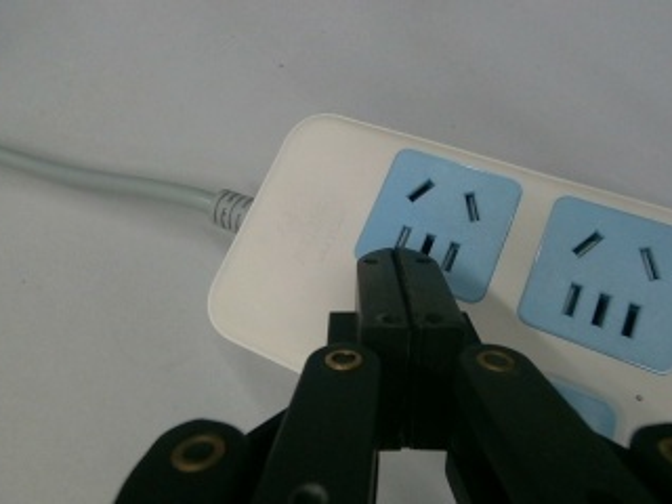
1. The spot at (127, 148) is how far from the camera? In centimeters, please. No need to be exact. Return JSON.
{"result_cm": 18}
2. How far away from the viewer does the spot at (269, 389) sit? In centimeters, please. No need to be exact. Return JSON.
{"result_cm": 14}
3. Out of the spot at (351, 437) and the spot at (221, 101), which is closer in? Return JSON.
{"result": "spot at (351, 437)"}
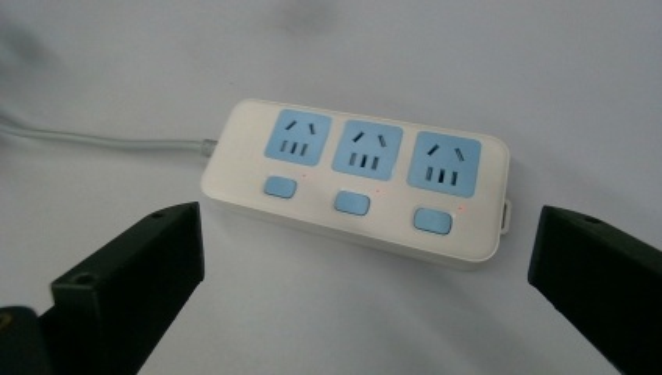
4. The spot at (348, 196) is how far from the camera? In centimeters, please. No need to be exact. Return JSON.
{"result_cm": 18}
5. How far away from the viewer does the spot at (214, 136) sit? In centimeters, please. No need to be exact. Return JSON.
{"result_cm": 25}
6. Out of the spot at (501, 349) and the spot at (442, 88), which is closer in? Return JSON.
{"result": "spot at (501, 349)"}
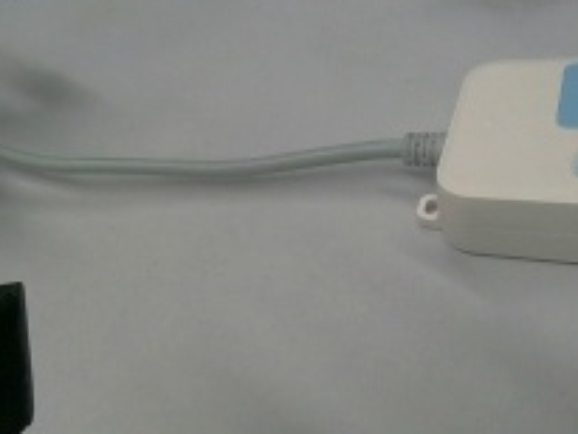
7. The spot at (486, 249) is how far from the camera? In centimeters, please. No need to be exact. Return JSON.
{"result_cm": 20}
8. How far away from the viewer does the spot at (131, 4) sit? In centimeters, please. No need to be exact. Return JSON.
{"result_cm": 44}
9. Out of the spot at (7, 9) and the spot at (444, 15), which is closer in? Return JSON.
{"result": "spot at (444, 15)"}
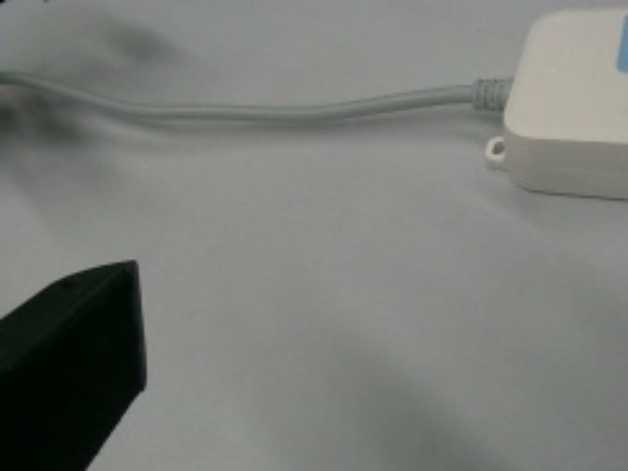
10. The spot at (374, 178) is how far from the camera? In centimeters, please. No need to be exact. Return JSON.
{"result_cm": 23}
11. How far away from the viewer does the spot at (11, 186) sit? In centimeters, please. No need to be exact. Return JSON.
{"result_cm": 32}
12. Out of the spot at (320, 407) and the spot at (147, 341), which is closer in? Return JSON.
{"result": "spot at (320, 407)"}
